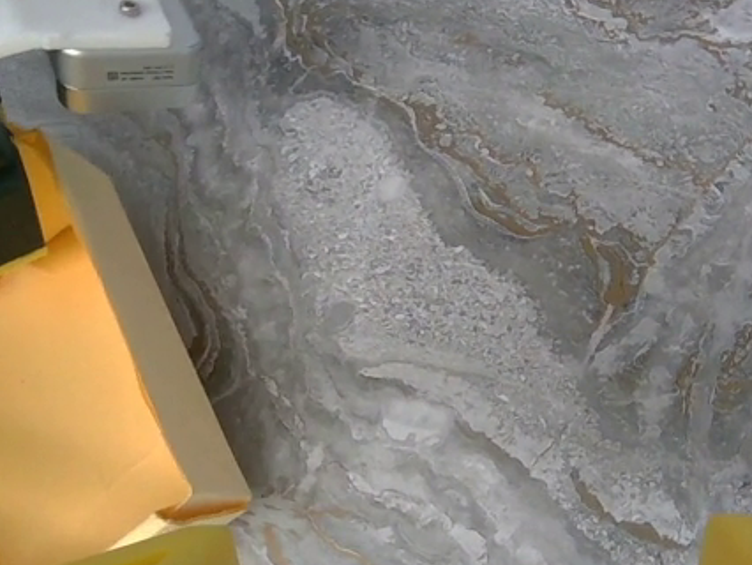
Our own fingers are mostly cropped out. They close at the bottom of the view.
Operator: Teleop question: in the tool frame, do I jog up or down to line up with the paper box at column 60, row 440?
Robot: Go down.
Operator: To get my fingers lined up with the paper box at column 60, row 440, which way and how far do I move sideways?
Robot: It comes to 14.6 cm left.
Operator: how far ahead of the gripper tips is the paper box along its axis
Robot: Something like 13.3 cm.
